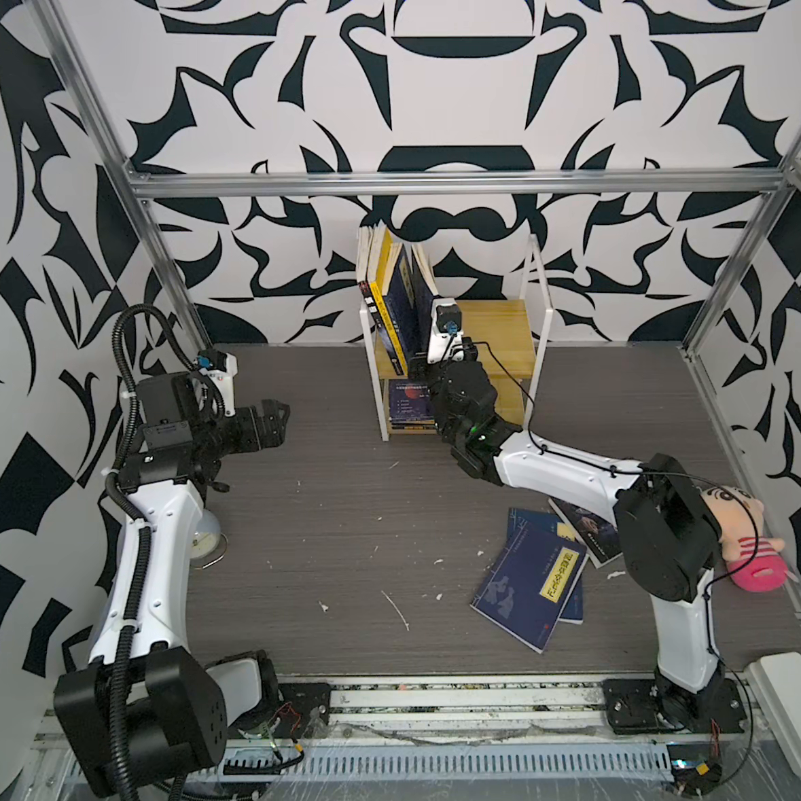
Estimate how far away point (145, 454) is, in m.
0.56
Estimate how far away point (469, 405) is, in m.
0.65
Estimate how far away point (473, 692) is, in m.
0.77
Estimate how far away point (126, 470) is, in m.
0.54
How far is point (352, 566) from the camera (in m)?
0.90
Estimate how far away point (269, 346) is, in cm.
129.6
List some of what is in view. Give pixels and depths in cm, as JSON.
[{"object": "black book standing on shelf", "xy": [369, 299], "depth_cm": 77.4}]
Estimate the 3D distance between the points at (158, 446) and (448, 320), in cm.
38.5
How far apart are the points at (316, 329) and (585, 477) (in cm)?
84.8
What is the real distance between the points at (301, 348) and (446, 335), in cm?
65.5
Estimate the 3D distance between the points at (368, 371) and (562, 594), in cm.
48.8
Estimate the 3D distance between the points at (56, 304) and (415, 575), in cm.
71.8
